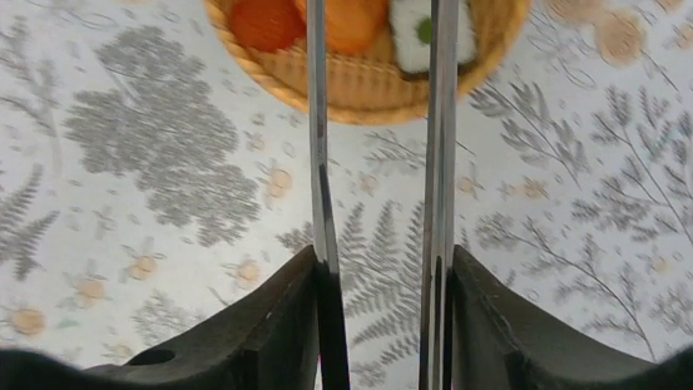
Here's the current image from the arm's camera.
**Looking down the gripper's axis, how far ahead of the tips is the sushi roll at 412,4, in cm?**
16.7 centimetres or so.

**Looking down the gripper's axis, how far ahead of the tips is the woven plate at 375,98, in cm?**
14.6 centimetres or so.

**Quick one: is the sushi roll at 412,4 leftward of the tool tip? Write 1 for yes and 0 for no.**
0

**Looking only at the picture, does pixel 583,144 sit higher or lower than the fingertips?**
Pixel 583,144 is higher in the picture.

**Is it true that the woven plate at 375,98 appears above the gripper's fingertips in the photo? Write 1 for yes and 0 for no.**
1.

